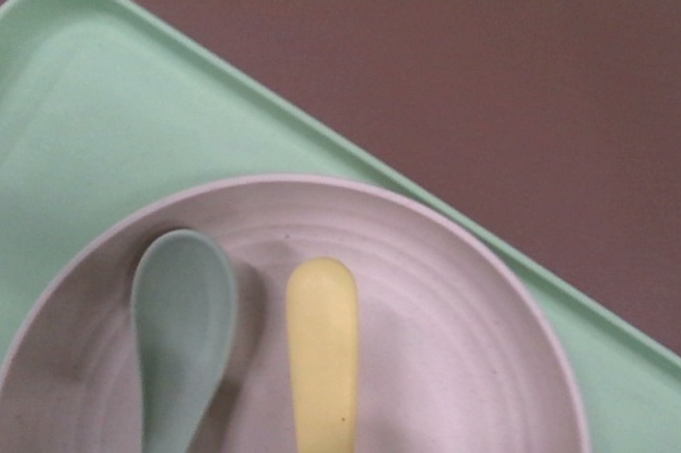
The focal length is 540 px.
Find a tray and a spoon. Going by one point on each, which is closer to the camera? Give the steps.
Tray: at (81, 110), depth ≈ 20.2 cm
Spoon: at (323, 301), depth ≈ 13.3 cm
Depths: 13.3 < 20.2
Closer: spoon
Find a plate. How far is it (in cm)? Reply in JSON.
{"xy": [475, 431], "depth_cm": 19.8}
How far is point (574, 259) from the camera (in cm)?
20.5
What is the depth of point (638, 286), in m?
0.205
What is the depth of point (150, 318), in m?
0.184
